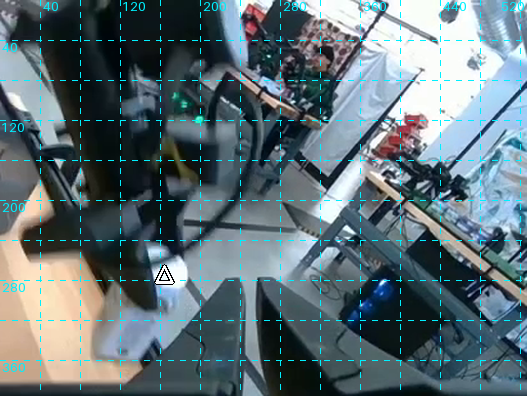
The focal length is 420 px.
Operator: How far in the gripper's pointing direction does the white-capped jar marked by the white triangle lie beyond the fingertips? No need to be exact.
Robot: 20 cm
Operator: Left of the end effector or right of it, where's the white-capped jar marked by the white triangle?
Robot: left
